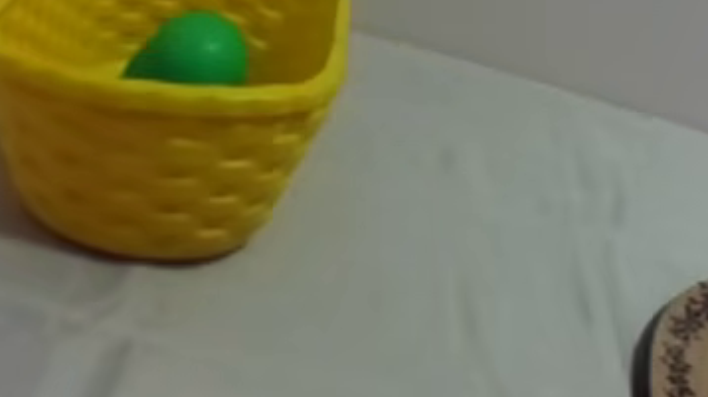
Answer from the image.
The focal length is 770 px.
Operator: From where this photo was taken, how far away is the green fruit located at (188, 50)?
a. 223 millimetres b. 420 millimetres
Robot: b
Operator: For the log: distance between the green fruit located at (188, 50) and pixel (487, 370)?
a. 238 millimetres b. 368 millimetres c. 571 millimetres
Robot: a
Operator: which is deeper pixel (629, 224) or pixel (356, 83)
a. pixel (629, 224) b. pixel (356, 83)
Robot: b
Operator: Can you tell me which is farther away, pixel (487, 370) or pixel (398, 190)?
a. pixel (398, 190) b. pixel (487, 370)
Robot: a
